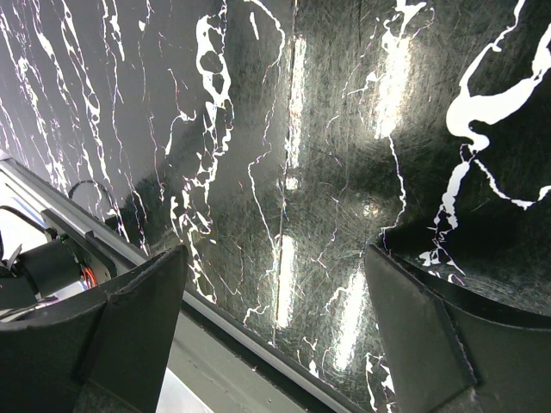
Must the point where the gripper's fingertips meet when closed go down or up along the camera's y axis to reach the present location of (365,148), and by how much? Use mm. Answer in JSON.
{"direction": "up", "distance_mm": 45}

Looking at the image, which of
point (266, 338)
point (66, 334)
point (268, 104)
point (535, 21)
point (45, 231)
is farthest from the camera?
point (45, 231)

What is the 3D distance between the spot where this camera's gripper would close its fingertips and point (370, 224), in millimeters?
44

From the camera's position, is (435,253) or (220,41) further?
(220,41)

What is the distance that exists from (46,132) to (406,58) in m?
0.40

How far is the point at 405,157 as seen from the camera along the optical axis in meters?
0.13

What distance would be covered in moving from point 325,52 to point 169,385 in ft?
1.45

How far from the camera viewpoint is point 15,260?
1.277 feet

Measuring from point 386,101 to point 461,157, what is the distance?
33mm

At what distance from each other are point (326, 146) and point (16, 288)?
407mm

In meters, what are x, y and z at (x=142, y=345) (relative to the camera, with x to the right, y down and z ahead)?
(-0.041, 0.041, 0.101)

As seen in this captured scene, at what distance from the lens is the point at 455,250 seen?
129 mm

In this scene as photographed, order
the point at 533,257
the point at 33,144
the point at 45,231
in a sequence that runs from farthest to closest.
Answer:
the point at 45,231 → the point at 33,144 → the point at 533,257

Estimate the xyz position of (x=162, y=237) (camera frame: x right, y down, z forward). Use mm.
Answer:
(-99, 23, 287)

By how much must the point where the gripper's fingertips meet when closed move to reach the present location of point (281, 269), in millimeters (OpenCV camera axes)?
(4, 16, 52)

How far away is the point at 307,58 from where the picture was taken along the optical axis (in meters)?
0.14

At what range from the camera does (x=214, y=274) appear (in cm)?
25.4

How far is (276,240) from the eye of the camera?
7.62 inches

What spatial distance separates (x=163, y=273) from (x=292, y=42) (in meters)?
0.11

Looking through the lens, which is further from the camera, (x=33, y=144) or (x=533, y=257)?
(x=33, y=144)

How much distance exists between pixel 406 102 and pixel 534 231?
0.198ft

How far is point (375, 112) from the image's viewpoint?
0.423 ft

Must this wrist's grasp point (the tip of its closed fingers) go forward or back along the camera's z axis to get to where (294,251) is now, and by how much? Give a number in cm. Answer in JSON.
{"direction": "forward", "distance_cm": 3.9}

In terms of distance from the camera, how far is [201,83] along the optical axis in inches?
7.26

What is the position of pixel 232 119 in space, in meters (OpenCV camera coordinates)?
(-0.025, -0.049, 0.180)

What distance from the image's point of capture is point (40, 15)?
0.28 m

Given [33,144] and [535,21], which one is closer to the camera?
[535,21]
